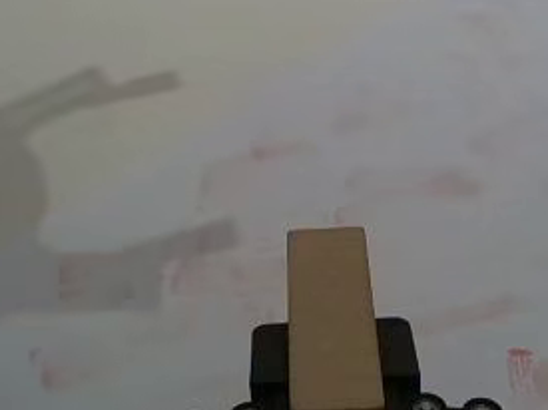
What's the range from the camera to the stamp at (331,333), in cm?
16.5 centimeters
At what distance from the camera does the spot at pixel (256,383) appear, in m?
0.160 meters
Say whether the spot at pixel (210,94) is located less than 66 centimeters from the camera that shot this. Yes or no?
yes
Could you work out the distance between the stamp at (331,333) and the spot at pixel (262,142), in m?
0.126 meters
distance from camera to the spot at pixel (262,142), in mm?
279 millimeters
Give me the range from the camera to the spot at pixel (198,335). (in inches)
8.9 inches
